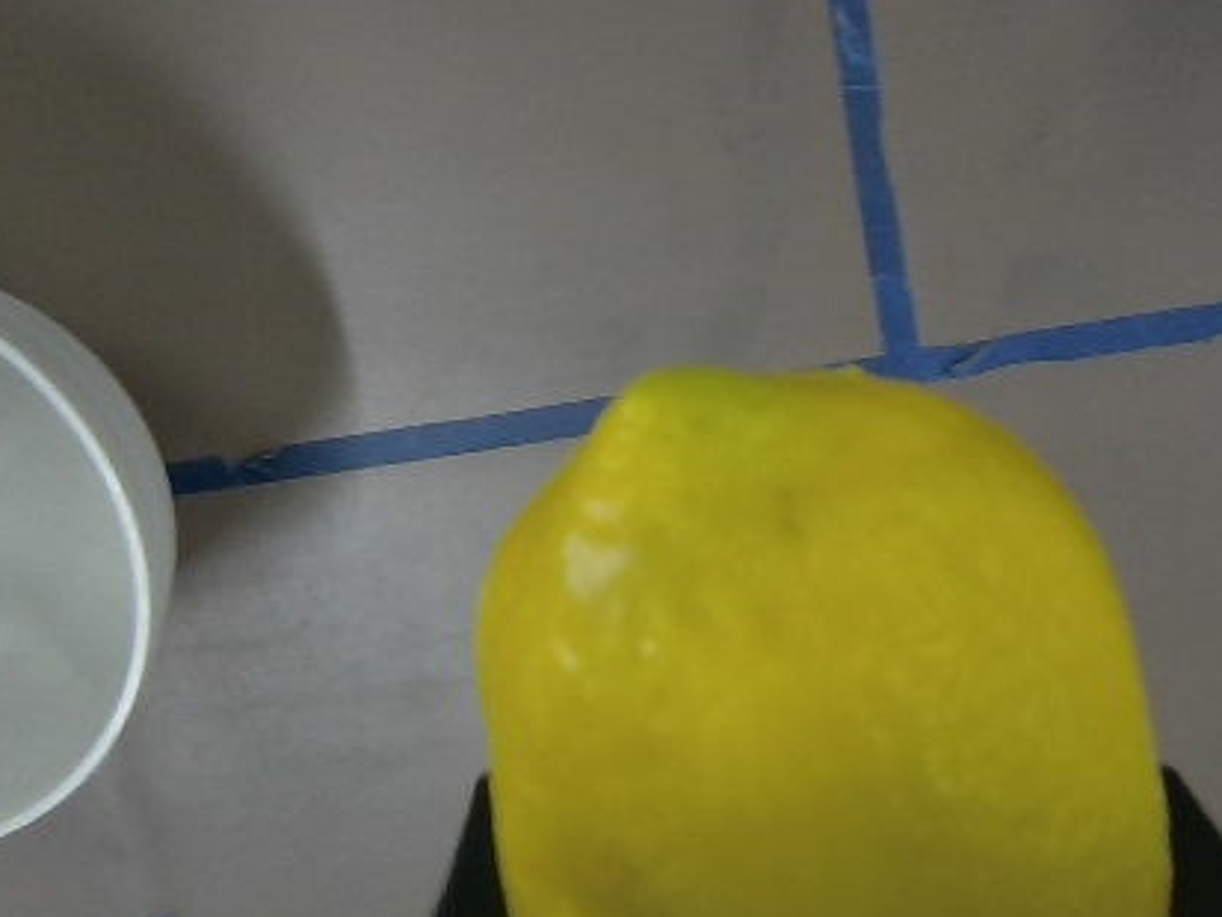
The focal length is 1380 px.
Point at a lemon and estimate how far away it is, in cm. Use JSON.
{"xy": [821, 738], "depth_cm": 11.8}
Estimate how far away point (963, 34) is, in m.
0.352
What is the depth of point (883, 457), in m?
0.125
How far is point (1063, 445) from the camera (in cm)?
38.0
